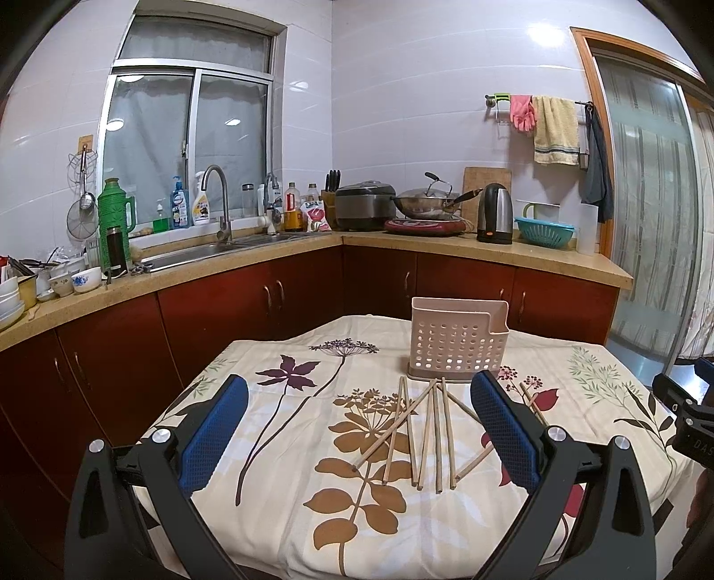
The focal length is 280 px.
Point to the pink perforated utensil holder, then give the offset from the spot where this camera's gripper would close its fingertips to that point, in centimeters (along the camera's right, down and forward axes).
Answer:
(455, 341), offset (17.0, 3.8, 32.7)

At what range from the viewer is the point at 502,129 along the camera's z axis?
1.05 m

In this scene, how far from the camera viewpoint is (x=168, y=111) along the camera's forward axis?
0.94 m

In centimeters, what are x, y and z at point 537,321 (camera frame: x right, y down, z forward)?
(58.5, 6.9, 75.7)

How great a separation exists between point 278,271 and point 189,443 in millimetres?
908

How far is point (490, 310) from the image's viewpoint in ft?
1.59

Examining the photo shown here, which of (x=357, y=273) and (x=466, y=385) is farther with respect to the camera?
(x=357, y=273)

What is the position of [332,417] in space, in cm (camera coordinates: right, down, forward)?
(-4.2, 18.8, 40.9)

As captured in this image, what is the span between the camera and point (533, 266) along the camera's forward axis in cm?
71.2

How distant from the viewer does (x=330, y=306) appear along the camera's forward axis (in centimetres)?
118.5

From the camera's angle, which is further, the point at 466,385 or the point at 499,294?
the point at 499,294

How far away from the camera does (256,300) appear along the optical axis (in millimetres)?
878

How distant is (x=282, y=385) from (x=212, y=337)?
423 mm

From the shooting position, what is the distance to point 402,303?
1.07 metres

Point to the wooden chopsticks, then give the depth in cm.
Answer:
(429, 428), 37.4 cm

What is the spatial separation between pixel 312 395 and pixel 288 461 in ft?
0.51

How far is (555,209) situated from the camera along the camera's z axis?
89.5 centimetres

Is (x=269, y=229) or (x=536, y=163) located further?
(x=269, y=229)

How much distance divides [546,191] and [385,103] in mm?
1085
